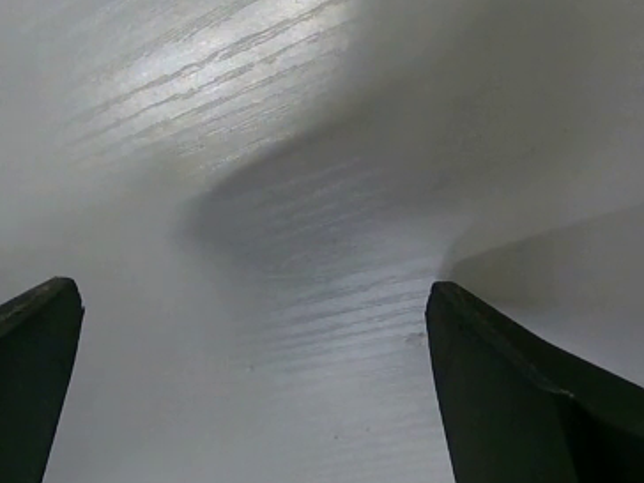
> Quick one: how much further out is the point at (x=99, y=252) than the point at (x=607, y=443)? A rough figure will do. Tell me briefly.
Looks like 11 centimeters.
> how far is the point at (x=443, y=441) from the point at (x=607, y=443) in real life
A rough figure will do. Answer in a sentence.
My estimate is 11 centimeters.
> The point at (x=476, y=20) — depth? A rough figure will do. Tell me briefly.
Roughly 13 centimeters.
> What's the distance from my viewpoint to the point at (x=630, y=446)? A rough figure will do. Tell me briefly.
Roughly 7 centimeters from the viewpoint.
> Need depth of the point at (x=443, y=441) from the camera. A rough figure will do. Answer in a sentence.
That's 17 centimeters.
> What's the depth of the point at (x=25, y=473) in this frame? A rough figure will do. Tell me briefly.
12 centimeters or so.
